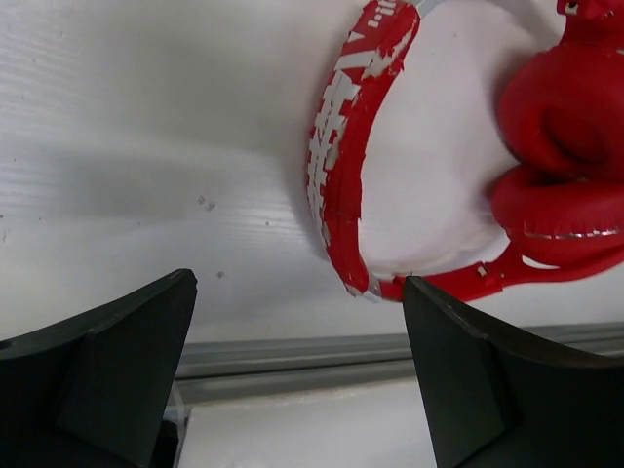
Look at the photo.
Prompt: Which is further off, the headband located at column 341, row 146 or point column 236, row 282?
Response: point column 236, row 282

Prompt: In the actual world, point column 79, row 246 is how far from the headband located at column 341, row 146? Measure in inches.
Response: 4.6 in

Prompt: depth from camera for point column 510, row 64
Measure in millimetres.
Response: 204 mm

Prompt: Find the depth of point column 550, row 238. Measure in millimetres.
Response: 196 mm

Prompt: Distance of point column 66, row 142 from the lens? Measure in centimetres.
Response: 14.0 cm

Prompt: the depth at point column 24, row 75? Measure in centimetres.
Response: 12.6 cm

